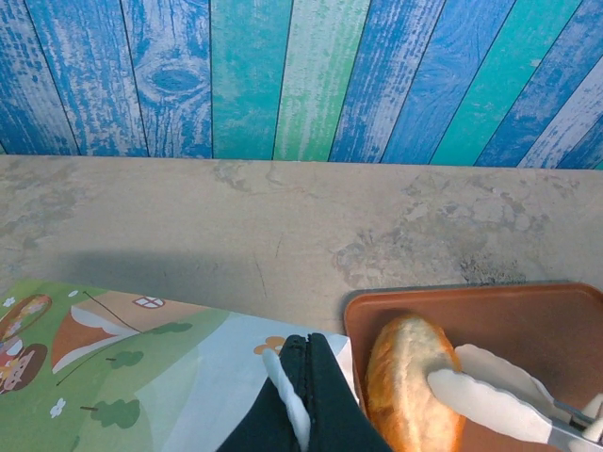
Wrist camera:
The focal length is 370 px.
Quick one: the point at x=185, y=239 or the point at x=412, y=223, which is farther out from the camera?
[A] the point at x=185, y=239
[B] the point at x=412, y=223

[B]

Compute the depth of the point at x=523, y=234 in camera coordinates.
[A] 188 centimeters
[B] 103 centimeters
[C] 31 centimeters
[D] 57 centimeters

[D]

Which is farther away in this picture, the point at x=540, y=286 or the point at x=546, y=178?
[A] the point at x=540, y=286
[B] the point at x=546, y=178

[B]

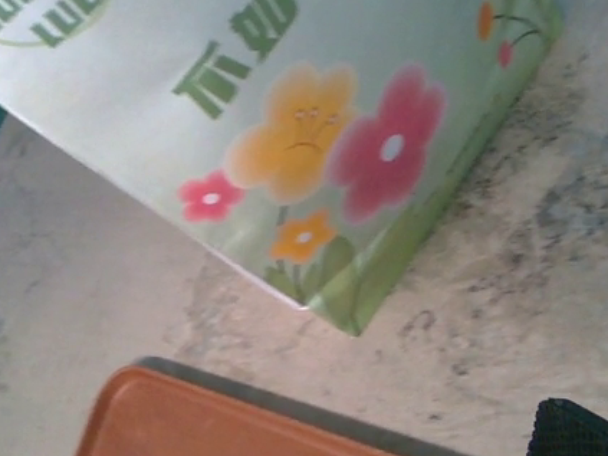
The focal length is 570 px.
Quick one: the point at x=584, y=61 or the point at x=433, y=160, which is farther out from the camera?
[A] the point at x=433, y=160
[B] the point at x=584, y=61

[B]

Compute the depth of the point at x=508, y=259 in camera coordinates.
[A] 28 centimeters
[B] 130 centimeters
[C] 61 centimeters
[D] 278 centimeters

[A]

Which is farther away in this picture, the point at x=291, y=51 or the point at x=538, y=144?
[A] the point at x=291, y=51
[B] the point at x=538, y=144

[B]

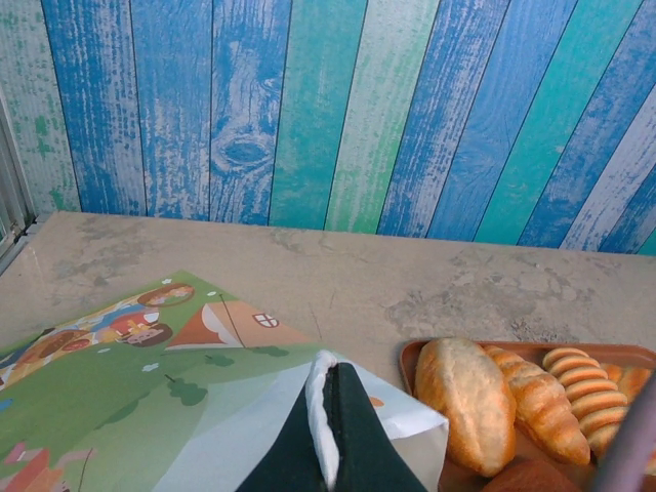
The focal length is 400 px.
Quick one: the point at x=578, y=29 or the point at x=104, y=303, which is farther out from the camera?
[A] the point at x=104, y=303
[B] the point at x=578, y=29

[B]

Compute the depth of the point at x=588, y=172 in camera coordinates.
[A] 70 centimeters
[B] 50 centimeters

[A]

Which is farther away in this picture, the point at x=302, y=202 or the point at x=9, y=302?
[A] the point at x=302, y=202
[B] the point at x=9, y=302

[A]

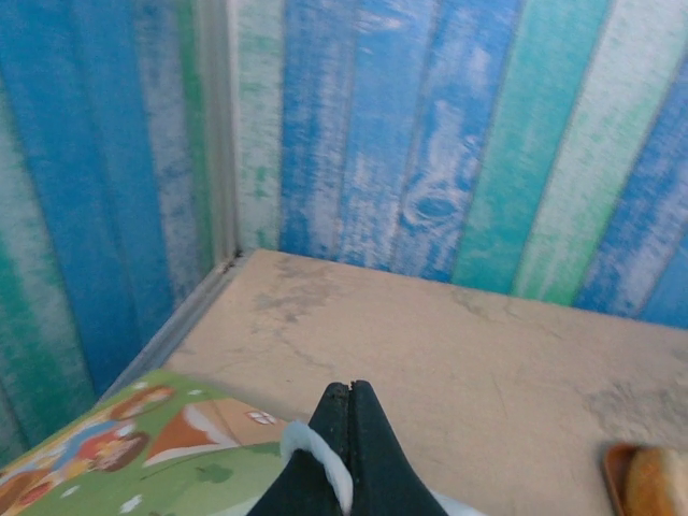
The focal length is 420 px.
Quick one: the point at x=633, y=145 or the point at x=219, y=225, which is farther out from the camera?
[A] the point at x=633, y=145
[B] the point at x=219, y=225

[B]

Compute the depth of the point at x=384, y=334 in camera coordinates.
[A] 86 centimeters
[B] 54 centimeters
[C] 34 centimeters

[B]

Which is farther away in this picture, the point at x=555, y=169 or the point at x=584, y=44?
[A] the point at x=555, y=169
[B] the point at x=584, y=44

[A]

